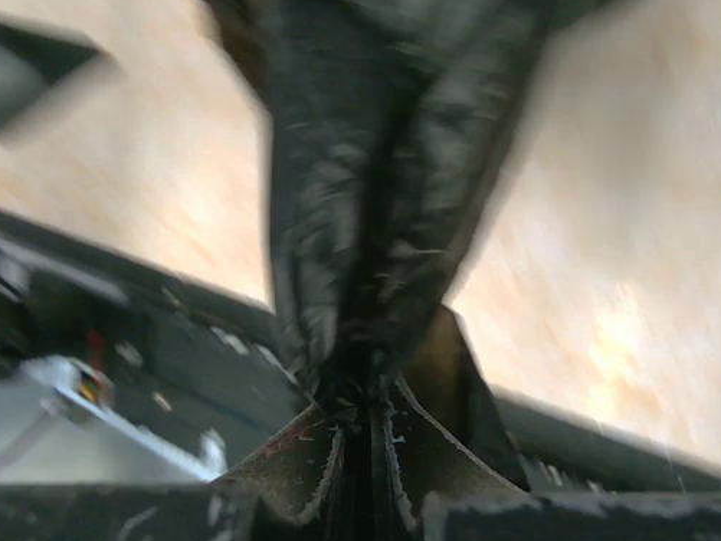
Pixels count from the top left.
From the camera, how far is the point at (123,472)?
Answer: Roughly 59.2 centimetres
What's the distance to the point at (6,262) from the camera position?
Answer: Roughly 69.7 centimetres
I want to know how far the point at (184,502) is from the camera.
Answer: Roughly 3.3 centimetres
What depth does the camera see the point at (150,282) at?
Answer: Roughly 56.3 centimetres
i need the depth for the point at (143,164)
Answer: Roughly 55.9 centimetres
